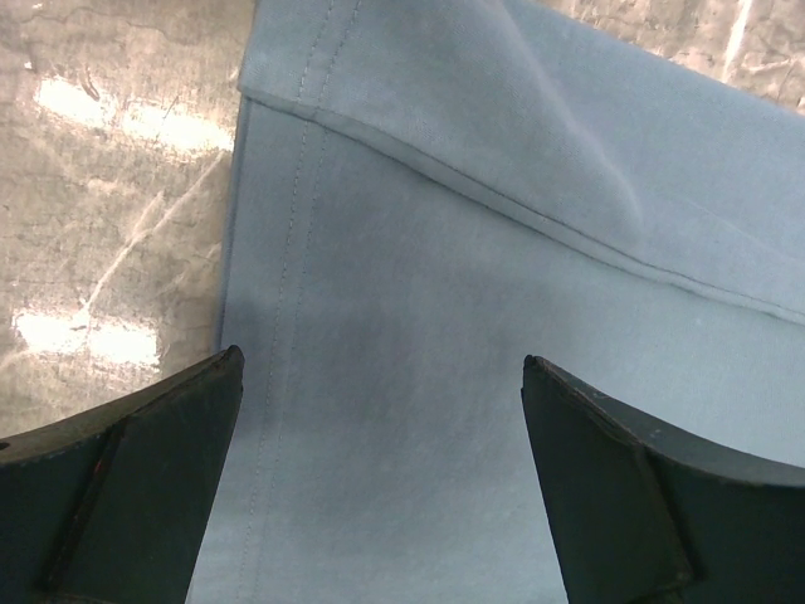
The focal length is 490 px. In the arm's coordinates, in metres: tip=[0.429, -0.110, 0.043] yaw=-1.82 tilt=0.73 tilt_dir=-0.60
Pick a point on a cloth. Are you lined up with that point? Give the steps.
Cloth: at (479, 185)
Going straight down, the gripper lands at: (360, 339)
Offset right in the picture ≈ 0.042 m
Offset up in the picture ≈ 0.055 m
Picture right, in the arm's axes = (cos(yaw), sin(yaw)) = (cos(-1.82), sin(-1.82)) = (-0.247, -0.969)
Picture up, in the arm's axes = (-sin(yaw), cos(yaw)) = (0.969, -0.247)
Move = offset right × picture right + offset up × picture up = 0.042 × (-0.247, -0.969) + 0.055 × (0.969, -0.247) = (0.043, -0.054) m
Goal = tip + move = (0.429, -0.110) + (0.043, -0.054) = (0.472, -0.164) m
Length of the move = √(0.043² + (-0.054)²) = 0.069 m
Lined up (within 0.02 m)? 0.069 ≥ 0.02, so no
